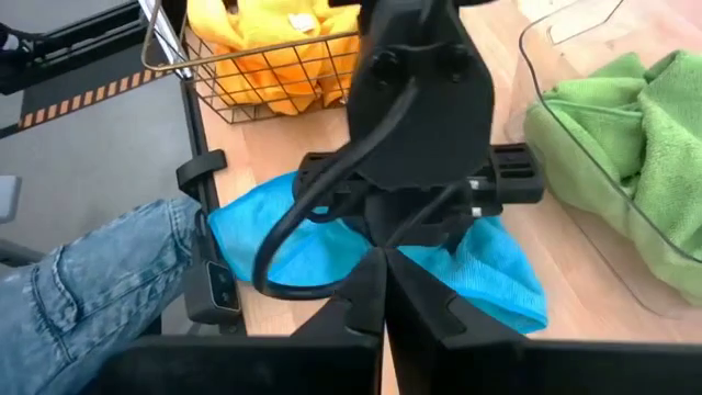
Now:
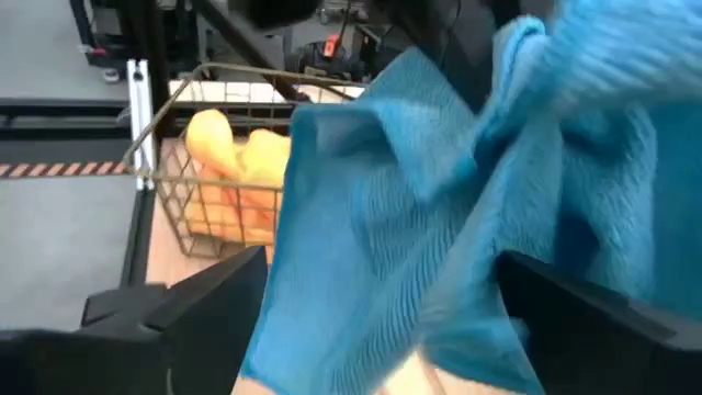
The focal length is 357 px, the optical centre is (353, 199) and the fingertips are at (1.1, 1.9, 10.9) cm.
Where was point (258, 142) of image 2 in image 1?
[244, 7]
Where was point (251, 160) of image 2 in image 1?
[245, 26]
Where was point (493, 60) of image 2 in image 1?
out of view
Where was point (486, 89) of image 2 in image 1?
out of view
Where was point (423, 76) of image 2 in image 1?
out of view
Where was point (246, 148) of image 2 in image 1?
[239, 16]
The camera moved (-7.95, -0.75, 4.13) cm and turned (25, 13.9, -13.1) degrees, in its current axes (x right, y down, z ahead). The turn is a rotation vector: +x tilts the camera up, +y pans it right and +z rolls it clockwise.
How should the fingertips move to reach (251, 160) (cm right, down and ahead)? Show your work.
In image 1: (245, 26)
Lens distortion: small
With the camera's turn undone = (245, 26) rotated by (-25, -13.9, 13.1) degrees = (186, 157)
Shift in x = 186 - 251 = -65 px
Pixels from centre = 186 - 353 = -167 px
Depth = (focal length × move right - pixels from centre × move ahead) / shift = (357 × (-7.95) - (-167) × 4.13) / (-65) = (-2838.15 - (-689.71)) / (-65) = -2148.44 / (-65) = 33.1 cm
Right of the camera = (x - centre x) × depth / focal length = (251 - 353) × 33.1 / 357 = -9.5 cm
Down from the camera = (y - centre y) × depth / focal length = (160 - 199) × 33.1 / 357 = -3.6 cm
Offset = (right, down, depth) - fingertips = (-9.5, -3.6, 33.1) - (1.1, 1.9, 10.9) = (-10.6, -5.5, 22.2) cm
Between the fingers? no
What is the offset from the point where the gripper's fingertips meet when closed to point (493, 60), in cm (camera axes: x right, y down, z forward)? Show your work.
In image 1: out of view, so can't triangulate
Estimated depth ≈ 10.7 cm
Right of the camera = (x - centre x) × depth / focal length = (493 - 353) × 10.7 / 357 = 4.2 cm
Down from the camera = (y - centre y) × depth / focal length = (60 - 199) × 10.7 / 357 = -4.2 cm
Offset = (right, down, depth) - fingertips = (4.2, -4.2, 10.7) - (1.1, 1.9, 10.9) = (3.1, -6.1, -0.2) cm
Between the fingers? no
